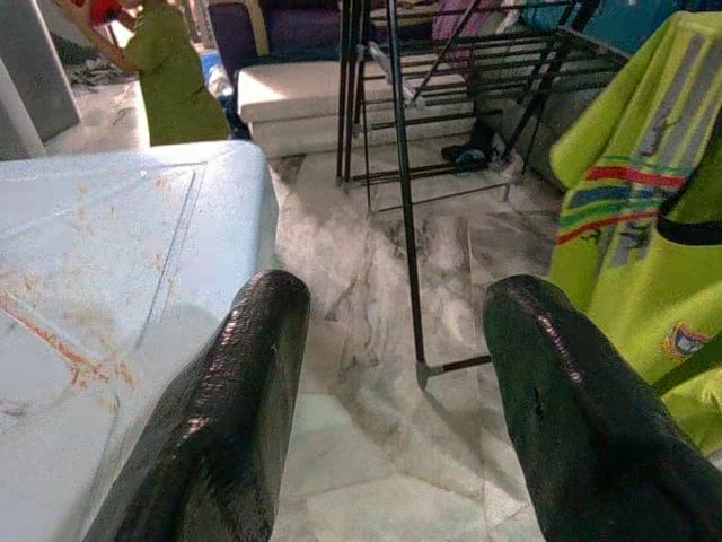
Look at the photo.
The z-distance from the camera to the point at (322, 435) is 88.7 centimetres.
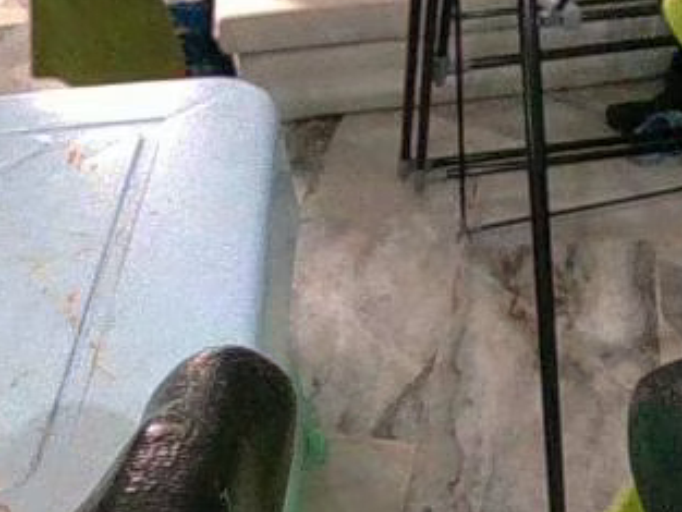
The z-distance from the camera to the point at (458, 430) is 106.9 centimetres.
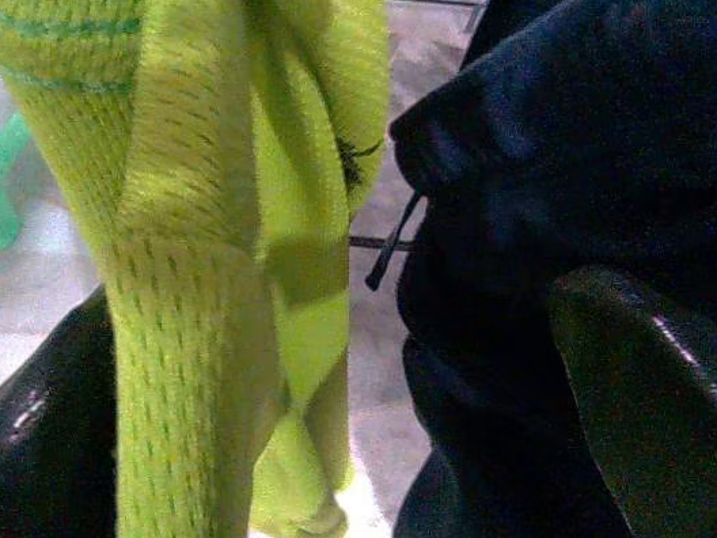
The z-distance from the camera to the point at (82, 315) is 6.6 centimetres.
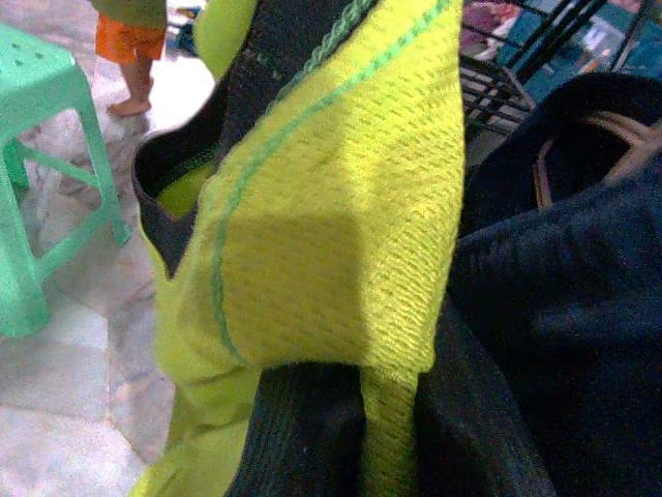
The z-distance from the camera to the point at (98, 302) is 81.7 centimetres.
